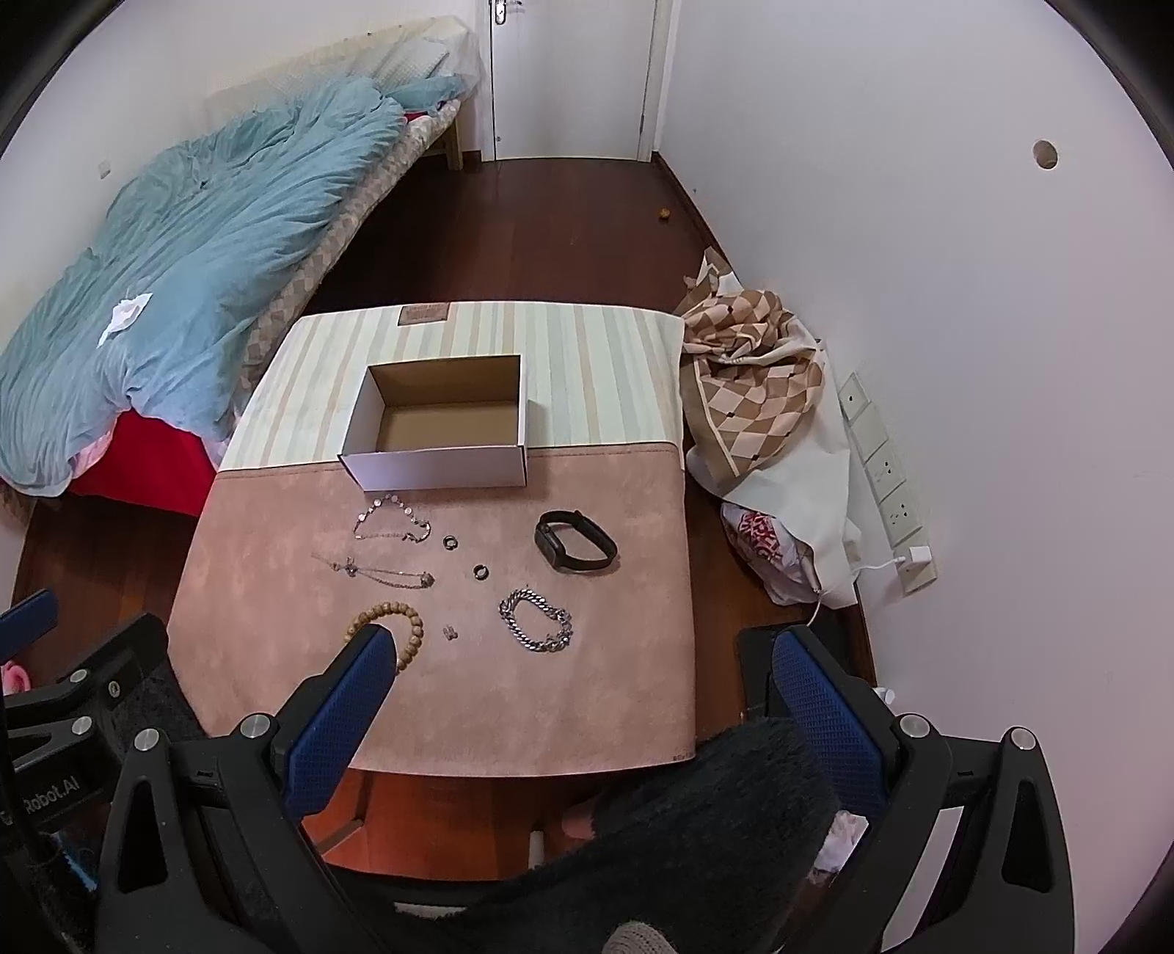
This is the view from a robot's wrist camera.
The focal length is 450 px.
Query: Can you tell me whether the black watch or the blue duvet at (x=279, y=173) is closer to the camera? Format: JSON
Result: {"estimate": "black watch"}
Query: Is the width of the black watch above 4 in? Format: JSON
Result: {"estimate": false}
Query: How far back from the lens is the cardboard box? (in inches) No need to be exact. Format: JSON
Result: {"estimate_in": 19}
